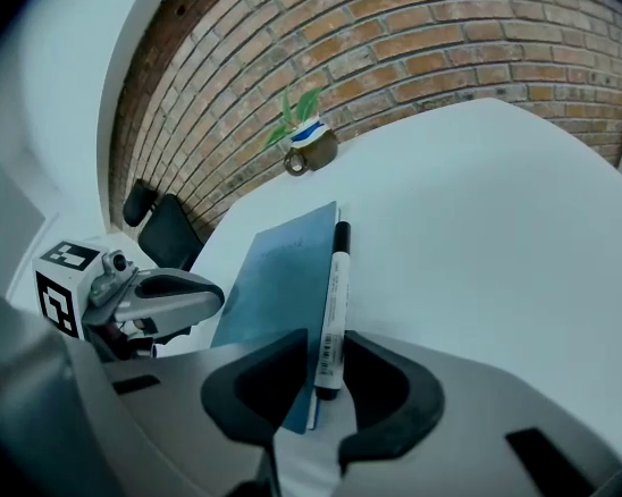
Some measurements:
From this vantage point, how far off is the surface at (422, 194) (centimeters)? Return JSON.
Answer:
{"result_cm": 14.8}
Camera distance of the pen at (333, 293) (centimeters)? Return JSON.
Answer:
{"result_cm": 12.8}
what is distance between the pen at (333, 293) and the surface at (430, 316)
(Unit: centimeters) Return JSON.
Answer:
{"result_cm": 7.0}
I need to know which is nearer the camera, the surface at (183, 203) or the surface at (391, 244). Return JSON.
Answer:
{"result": "surface at (391, 244)"}
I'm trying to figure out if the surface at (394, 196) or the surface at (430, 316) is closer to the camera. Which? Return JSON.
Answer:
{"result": "surface at (430, 316)"}
